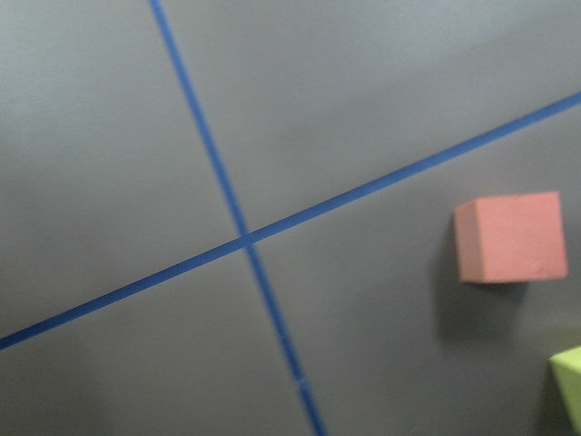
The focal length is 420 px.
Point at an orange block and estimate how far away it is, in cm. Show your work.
Pixel: (510, 236)
Opposite edges: (455, 244), (563, 234)
Apparent size = sqrt((563 - 455)^2 + (244 - 234)^2) = 108 px
Physical size ≈ 8.3 cm
Depth = focal length * physical size / apparent size = 420 * 8.3 / 108 = 32.3 cm
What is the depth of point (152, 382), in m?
0.383
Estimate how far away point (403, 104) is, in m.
0.387
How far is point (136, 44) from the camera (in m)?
0.418
